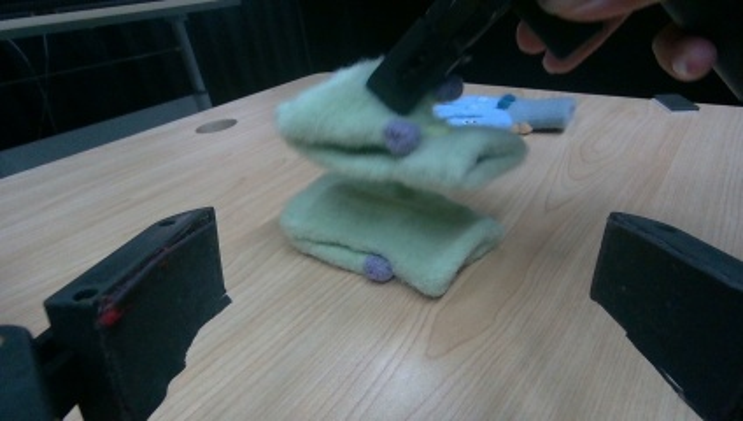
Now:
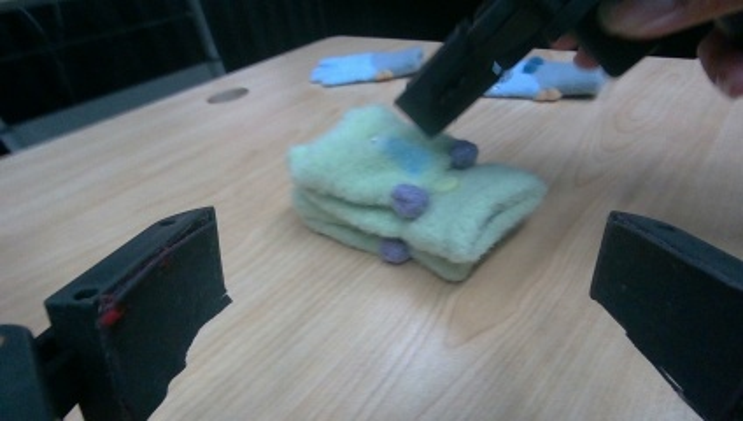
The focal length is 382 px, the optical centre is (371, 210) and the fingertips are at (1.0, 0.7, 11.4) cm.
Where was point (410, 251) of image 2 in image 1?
[394, 268]
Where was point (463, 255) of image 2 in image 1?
[444, 270]
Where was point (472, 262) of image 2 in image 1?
[451, 278]
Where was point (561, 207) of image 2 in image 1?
[533, 230]
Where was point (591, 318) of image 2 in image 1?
[560, 329]
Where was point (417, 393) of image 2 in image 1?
[401, 402]
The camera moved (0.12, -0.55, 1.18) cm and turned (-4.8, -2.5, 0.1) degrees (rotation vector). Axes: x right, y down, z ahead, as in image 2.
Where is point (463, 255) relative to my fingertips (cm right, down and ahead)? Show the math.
Same point in image 1: (444, 270)
Lens distortion: small
Corrected for the turn = (444, 270) rotated by (4.8, 2.5, -0.1) degrees = (461, 238)
Shift in y = 238 − 255 = -17 px
Pixels from centre = 238 − 210 = 28 px
Depth = (focal length × move down − pixels from centre × move ahead) / shift = (382 × (-0.55) − 28 × 1.18) / (-17) = (-210.1 − 33.04) / (-17) = -243.14 / (-17) = 14.3 cm
Right of the camera = (x − centre x) × depth / focal length = (463 − 371) × 14.3 / 382 = 3.4 cm
Down from the camera = (y − centre y) × depth / focal length = (255 − 210) × 14.3 / 382 = 1.7 cm
Offset = (right, down, depth) − fingertips = (3.4, 1.7, 14.3) − (1.0, 0.7, 11.4) = (2.4, 1.0, 2.9) cm
Would the fingertips close on that exact spot? no
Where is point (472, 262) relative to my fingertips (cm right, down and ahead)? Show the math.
Same point in image 1: (451, 278)
Lens distortion: small
Corrected for the turn = (451, 278) rotated by (4.8, 2.5, -0.1) degrees = (468, 246)
Shift in y = 246 − 262 = -16 px
Pixels from centre = 246 − 210 = 36 px
Depth = (focal length × move down − pixels from centre × move ahead) / shift = (382 × (-0.55) − 36 × 1.18) / (-16) = (-210.1 − 42.48) / (-16) = -252.58 / (-16) = 15.8 cm
Right of the camera = (x − centre x) × depth / focal length = (472 − 371) × 15.8 / 382 = 4.2 cm
Down from the camera = (y − centre y) × depth / focal length = (262 − 210) × 15.8 / 382 = 2.2 cm
Offset = (right, down, depth) − fingertips = (4.2, 2.2, 15.8) − (1.0, 0.7, 11.4) = (3.2, 1.5, 4.4) cm
Would the fingertips close on that exact spot? no
